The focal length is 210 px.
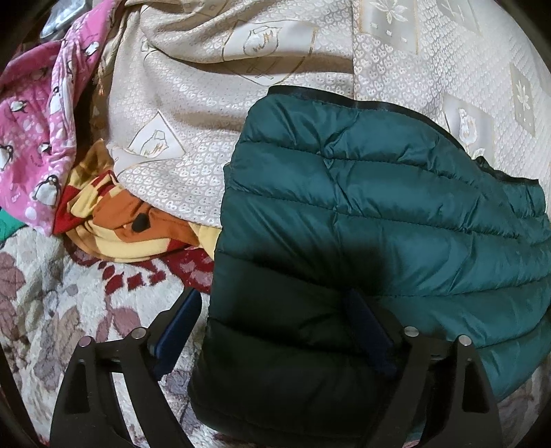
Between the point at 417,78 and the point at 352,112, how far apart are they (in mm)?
170

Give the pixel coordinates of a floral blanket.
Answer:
[52,293]

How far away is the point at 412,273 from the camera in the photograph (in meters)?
0.11

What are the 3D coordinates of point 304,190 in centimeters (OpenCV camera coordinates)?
(1.6, -2.4, 12.0)

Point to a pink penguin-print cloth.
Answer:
(34,121)

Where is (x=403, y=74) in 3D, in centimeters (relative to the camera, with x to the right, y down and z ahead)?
(15.5, -19.0, 16.8)

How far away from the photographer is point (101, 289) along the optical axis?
18.0cm

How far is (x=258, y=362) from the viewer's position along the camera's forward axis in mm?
83

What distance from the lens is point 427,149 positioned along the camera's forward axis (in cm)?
11.2

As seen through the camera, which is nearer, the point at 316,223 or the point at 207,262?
the point at 316,223

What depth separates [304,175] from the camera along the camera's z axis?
4.74 inches

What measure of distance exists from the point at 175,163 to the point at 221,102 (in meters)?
0.10

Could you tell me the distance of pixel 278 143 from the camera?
13.0 centimetres

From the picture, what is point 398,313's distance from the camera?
103mm

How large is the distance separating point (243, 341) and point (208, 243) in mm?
126

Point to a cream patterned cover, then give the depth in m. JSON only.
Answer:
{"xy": [207, 103], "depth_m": 0.203}

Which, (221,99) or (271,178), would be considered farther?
(221,99)

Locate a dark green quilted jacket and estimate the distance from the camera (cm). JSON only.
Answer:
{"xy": [362, 207], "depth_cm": 11.6}

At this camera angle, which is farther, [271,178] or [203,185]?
[203,185]

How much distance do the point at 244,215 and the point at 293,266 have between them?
0.134 ft

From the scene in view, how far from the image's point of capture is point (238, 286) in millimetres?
109
